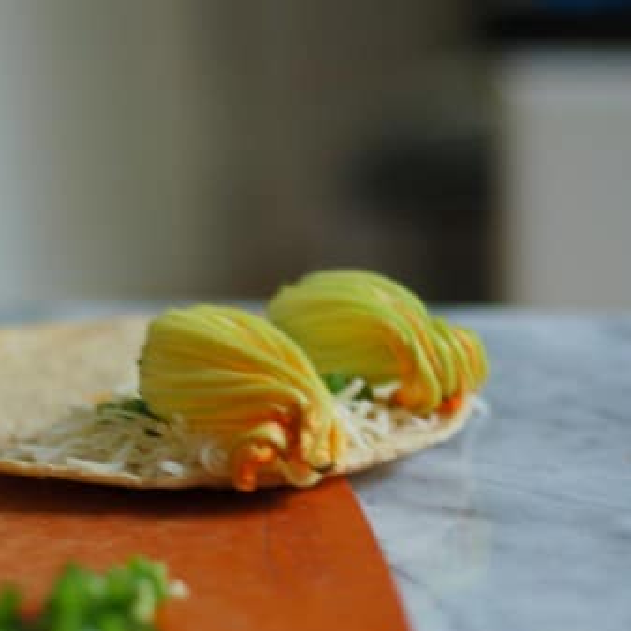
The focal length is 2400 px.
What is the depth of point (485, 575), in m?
0.495
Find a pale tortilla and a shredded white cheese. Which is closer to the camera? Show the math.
Pale tortilla: at (45, 390), depth ≈ 62.4 cm
Shredded white cheese: at (182, 446), depth ≈ 54.4 cm
Depths: 54.4 < 62.4
Answer: shredded white cheese
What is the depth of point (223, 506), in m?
0.538
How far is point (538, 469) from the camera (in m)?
0.560
